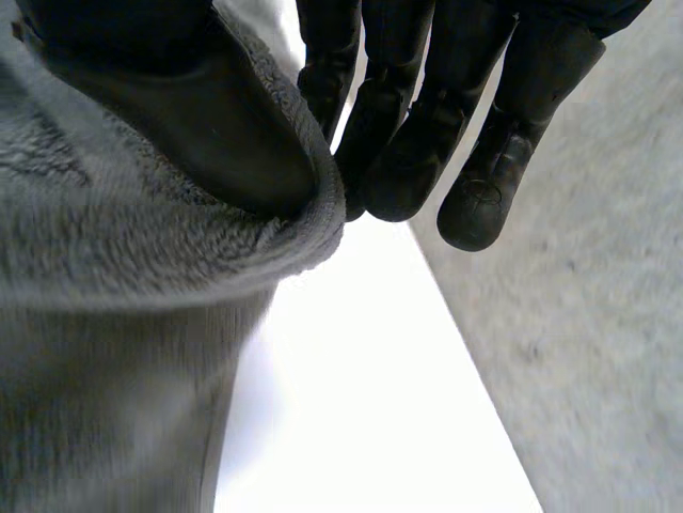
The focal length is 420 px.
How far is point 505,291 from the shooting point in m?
0.56

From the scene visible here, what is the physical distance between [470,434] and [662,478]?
0.20m

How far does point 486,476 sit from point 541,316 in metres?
0.20

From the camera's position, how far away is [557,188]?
543 millimetres

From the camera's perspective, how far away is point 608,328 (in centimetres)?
48.2

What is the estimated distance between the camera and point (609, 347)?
47.8cm

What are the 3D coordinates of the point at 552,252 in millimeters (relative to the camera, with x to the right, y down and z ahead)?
(273, 0, 533)

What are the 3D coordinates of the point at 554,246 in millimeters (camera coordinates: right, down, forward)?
(276, -8, 533)

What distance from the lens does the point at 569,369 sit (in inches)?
19.64

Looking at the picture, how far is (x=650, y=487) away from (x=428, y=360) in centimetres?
26.0

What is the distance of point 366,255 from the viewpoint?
1.590 ft

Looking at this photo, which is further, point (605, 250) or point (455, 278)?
point (455, 278)

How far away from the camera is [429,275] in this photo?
23.62 inches

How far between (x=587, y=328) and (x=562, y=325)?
26mm

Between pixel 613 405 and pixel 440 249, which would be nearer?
pixel 613 405

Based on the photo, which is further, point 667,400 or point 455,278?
point 455,278

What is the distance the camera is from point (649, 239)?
47.3 centimetres

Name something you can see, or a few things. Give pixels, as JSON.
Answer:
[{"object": "towel", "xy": [106, 321]}]
